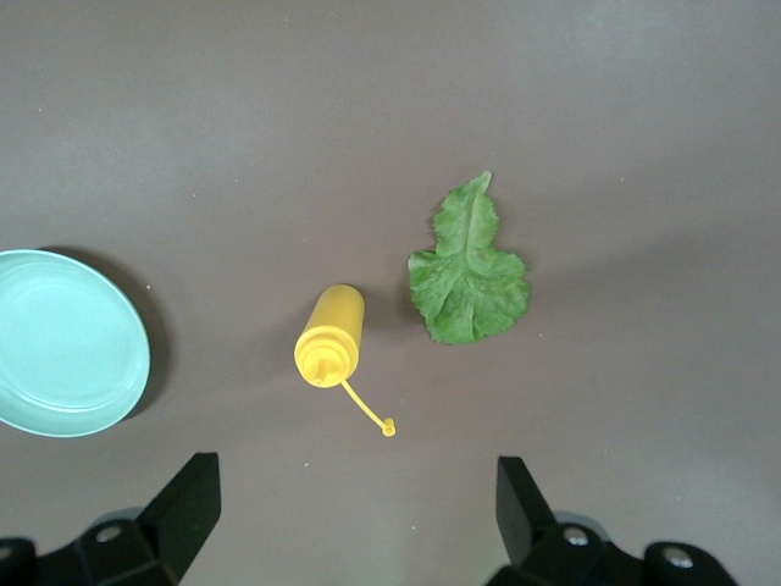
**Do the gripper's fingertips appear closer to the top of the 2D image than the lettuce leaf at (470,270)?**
no

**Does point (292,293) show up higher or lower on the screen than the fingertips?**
higher

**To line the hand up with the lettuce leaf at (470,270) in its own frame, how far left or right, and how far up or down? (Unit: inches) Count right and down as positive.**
3.5, -1.9

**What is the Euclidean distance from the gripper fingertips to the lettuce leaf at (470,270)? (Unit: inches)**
12.8

